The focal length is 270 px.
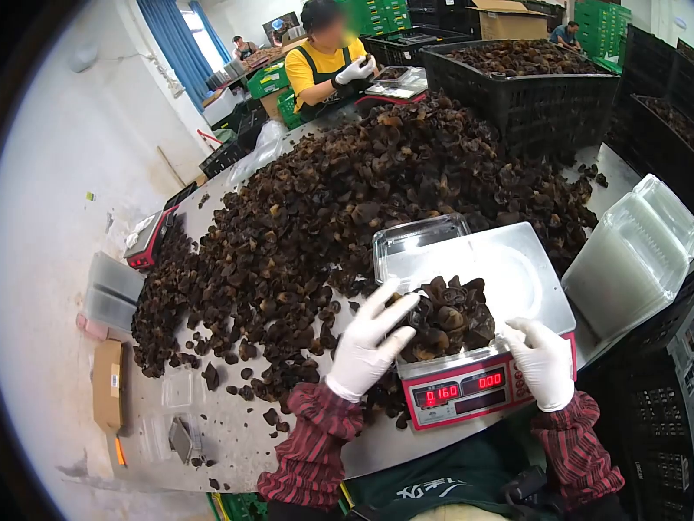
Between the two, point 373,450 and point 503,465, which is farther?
point 373,450

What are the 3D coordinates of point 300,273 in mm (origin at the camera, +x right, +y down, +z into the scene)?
(-112, 30, 632)

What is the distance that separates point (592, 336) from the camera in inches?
13.77

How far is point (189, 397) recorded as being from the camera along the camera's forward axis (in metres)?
0.572

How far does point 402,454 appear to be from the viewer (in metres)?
0.388

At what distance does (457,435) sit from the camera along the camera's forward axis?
369 mm

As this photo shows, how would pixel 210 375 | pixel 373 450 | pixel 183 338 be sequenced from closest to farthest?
pixel 373 450 → pixel 210 375 → pixel 183 338

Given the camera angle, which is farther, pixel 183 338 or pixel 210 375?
pixel 183 338

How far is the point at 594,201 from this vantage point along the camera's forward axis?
1.544 ft

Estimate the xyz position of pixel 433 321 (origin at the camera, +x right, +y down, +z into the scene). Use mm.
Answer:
(119, 85, 350)

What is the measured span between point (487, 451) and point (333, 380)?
0.352 meters

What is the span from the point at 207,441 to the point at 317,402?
0.518 m

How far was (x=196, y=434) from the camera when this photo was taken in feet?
1.708

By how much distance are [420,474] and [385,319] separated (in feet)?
1.150

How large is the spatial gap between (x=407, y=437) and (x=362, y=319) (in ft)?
0.893

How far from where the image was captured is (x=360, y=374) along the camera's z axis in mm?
289

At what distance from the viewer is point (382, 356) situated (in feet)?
0.968

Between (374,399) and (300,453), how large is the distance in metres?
0.202

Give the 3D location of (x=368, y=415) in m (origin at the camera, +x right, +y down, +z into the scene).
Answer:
(0.030, 0.287, 0.434)

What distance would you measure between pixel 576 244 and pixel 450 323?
39.1 cm

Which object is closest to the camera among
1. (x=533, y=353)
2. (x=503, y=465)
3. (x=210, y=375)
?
(x=533, y=353)

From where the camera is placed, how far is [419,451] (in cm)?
38.0
